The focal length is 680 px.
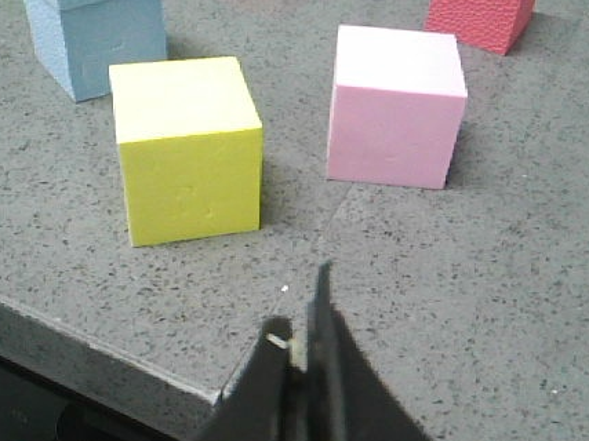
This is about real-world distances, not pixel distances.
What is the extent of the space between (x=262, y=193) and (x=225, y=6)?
209 millimetres

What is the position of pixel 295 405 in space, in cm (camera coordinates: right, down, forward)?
(0.0, 2.4, 9.0)

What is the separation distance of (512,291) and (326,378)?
23.9 cm

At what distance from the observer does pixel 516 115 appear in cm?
41.5

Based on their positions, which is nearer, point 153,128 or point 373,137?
point 153,128

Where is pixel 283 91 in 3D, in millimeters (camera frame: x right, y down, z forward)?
(-7, -80, 417)

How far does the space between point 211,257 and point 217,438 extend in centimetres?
23.7

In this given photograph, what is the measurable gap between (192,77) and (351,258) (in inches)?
4.40

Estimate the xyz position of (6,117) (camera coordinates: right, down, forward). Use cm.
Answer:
(-16.2, -5.8, 38.0)

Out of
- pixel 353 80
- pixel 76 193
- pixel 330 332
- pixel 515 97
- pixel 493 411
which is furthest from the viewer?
pixel 515 97

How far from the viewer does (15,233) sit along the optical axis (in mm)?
317

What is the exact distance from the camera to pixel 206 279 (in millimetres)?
304

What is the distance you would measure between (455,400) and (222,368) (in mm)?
92

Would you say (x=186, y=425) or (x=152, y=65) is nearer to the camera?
(x=186, y=425)

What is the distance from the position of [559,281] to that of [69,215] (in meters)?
0.233

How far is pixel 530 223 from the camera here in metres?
0.344

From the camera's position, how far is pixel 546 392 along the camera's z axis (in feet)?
0.902

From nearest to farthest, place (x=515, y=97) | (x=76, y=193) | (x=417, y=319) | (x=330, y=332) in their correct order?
(x=330, y=332) < (x=417, y=319) < (x=76, y=193) < (x=515, y=97)

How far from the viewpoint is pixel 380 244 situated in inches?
12.87

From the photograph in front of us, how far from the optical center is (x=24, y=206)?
33.1 centimetres

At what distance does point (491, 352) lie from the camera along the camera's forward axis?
0.286 metres

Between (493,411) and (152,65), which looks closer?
(493,411)

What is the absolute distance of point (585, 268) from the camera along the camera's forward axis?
32.5 centimetres
